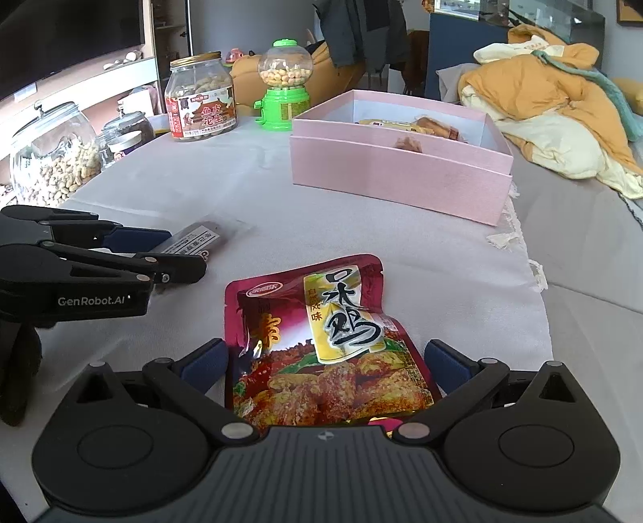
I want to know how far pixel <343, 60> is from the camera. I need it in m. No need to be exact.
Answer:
roughly 1.12m
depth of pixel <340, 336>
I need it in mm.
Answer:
roughly 137mm
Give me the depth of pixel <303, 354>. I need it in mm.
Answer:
roughly 132mm
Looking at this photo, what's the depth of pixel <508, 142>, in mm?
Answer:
roughly 656mm
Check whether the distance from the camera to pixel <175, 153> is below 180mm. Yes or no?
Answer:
no
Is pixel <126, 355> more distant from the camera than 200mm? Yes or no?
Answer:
no
